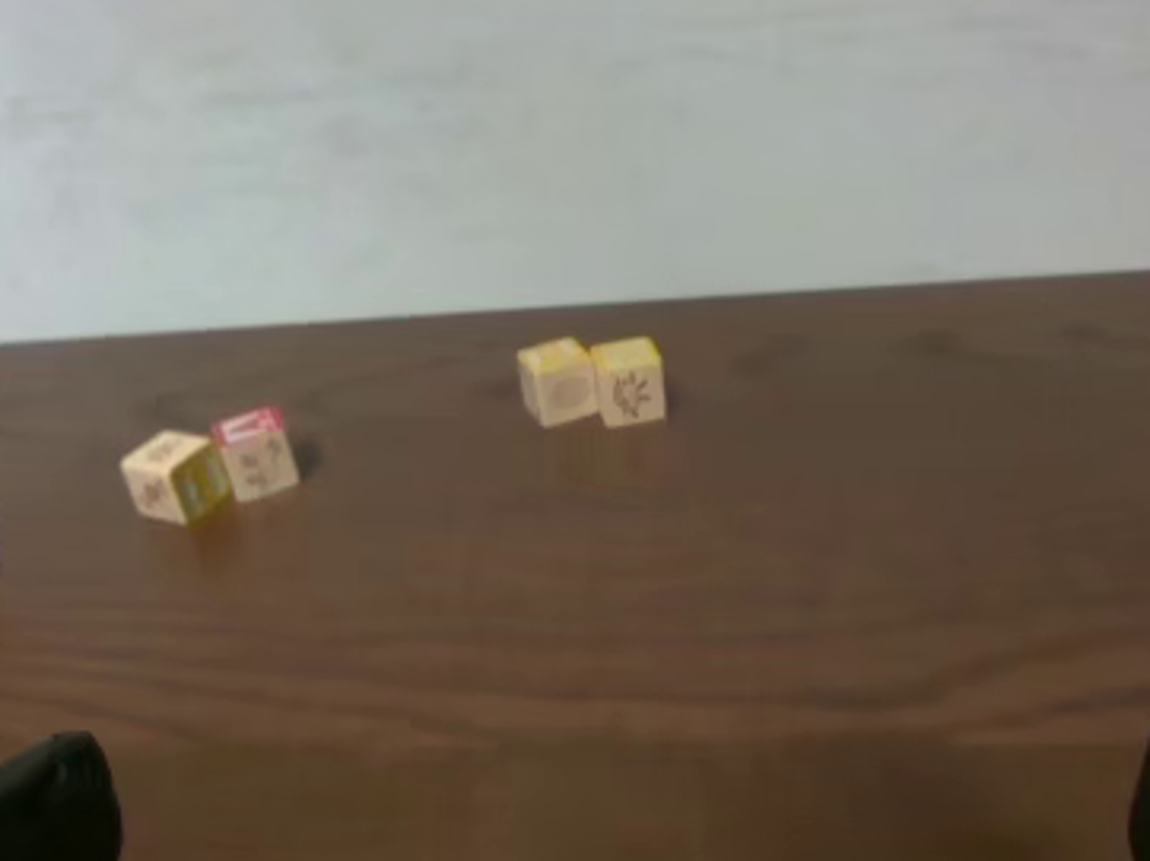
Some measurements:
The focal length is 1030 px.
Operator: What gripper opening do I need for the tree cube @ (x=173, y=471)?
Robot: 4.0 cm
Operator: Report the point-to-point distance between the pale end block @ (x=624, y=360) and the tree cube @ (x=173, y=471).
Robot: 20.4 cm
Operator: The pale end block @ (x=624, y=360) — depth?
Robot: 47.9 cm
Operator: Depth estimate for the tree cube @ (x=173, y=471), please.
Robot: 44.1 cm
